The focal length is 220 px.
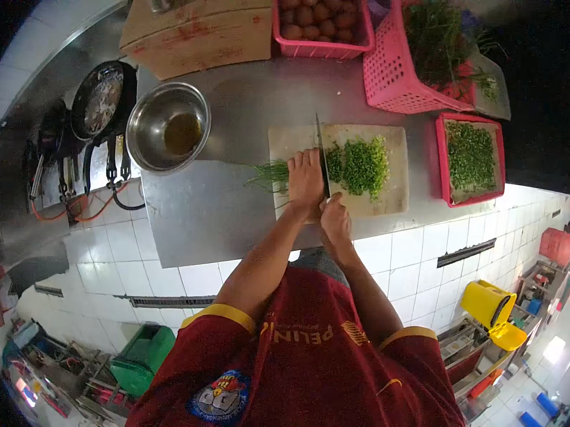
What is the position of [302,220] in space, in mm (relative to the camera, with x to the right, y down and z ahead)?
(36, 14, 447)

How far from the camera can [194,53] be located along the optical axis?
1.306 feet

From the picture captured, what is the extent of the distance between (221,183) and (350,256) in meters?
0.323

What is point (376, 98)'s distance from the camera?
424 mm

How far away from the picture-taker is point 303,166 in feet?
1.480

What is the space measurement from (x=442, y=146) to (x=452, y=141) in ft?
0.275

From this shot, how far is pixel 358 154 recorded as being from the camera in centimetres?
48.4

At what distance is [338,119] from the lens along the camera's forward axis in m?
0.482

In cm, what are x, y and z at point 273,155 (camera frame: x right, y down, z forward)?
(-2.6, -13.1, 48.0)

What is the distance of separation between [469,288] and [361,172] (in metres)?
2.226

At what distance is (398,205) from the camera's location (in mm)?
519

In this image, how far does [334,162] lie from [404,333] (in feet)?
1.281

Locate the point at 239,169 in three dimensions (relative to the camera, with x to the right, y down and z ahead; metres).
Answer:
(-0.104, -0.101, 0.483)

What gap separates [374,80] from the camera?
0.402 metres

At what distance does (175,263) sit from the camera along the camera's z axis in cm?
50.1

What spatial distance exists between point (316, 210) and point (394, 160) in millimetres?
251

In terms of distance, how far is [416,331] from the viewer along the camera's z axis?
0.292m

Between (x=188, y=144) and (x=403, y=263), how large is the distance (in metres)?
1.600
